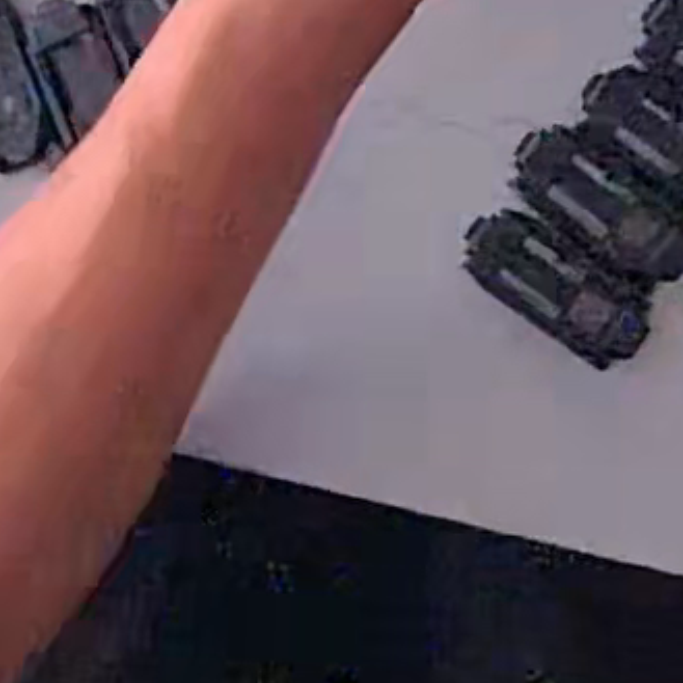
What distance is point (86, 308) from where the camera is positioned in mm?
250

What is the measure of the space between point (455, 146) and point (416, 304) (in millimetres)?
45

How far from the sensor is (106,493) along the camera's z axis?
28.1cm

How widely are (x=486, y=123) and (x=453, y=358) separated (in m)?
0.065

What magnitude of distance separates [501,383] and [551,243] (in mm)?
46

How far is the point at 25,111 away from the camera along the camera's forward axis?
321 millimetres

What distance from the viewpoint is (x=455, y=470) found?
337 mm

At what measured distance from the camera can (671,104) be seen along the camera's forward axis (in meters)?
0.308

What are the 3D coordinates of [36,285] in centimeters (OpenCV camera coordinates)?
(-6.3, -1.2, 24.8)

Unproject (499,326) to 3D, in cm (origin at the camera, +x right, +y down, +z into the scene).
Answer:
(4.3, -0.4, 33.7)

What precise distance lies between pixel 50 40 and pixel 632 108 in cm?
15.3

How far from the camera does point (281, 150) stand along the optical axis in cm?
25.6

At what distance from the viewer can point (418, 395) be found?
337 millimetres

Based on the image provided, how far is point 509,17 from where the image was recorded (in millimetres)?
326

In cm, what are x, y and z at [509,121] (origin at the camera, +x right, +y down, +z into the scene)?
(4.6, -6.0, 33.2)

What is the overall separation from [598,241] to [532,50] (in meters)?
0.058

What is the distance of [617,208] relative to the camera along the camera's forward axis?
31.0 cm
